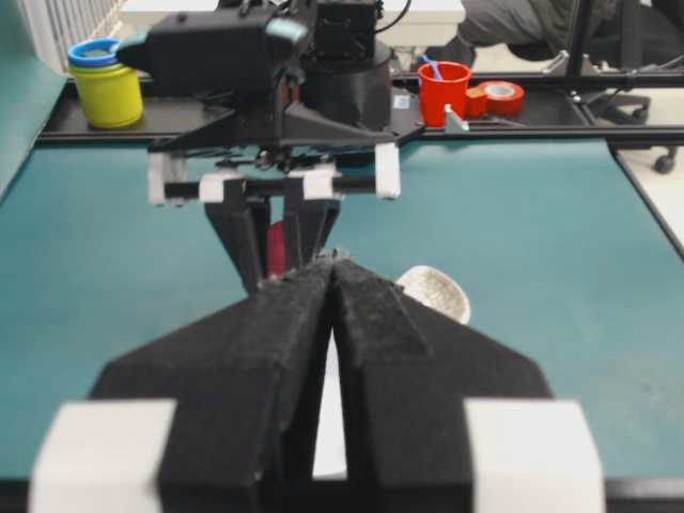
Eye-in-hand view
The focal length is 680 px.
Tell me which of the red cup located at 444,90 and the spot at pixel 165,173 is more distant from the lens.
The farther one is the red cup located at 444,90.
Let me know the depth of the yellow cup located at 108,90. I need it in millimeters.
Looks like 770 mm.
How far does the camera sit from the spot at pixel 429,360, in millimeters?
It's roughly 66 mm from the lens.
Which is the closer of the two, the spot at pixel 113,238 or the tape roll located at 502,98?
The spot at pixel 113,238, it seems.
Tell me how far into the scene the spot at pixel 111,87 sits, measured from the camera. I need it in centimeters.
Maybe 76.9 cm.
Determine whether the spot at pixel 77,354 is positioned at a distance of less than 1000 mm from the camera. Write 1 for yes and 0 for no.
1
